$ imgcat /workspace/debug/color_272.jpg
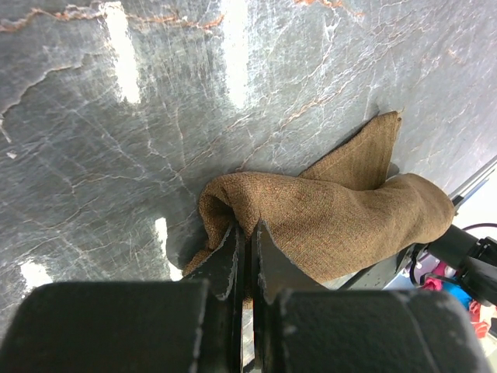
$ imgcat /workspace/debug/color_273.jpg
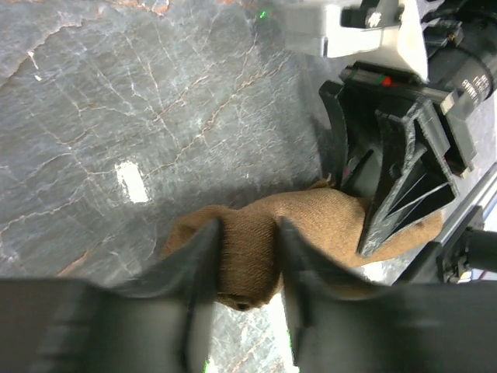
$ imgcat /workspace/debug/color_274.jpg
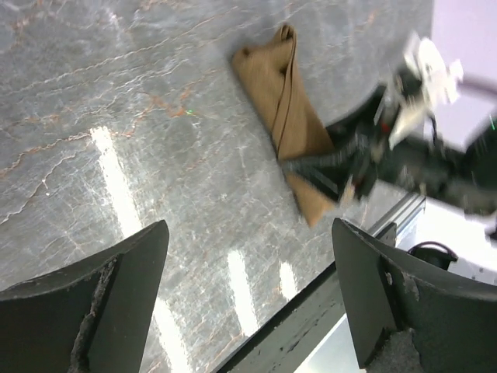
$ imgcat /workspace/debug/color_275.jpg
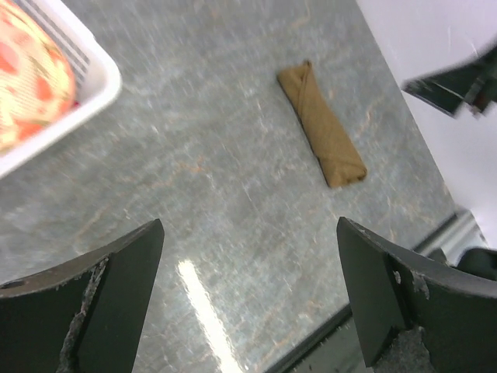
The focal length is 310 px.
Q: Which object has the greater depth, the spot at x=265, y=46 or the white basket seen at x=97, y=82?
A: The spot at x=265, y=46 is farther.
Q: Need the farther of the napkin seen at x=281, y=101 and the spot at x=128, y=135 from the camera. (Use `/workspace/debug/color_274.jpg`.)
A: The napkin seen at x=281, y=101, it's more distant.
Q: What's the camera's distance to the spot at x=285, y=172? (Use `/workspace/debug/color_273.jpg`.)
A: Depth: 22.6 cm.
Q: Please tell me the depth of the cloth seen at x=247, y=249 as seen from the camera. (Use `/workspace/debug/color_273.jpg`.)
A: It's roughly 13.6 cm from the lens.
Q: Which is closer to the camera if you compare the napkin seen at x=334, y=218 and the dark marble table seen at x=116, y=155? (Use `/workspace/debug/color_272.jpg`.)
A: I'd say the dark marble table.
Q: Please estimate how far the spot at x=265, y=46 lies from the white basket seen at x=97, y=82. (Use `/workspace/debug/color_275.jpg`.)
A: roughly 36.4 cm
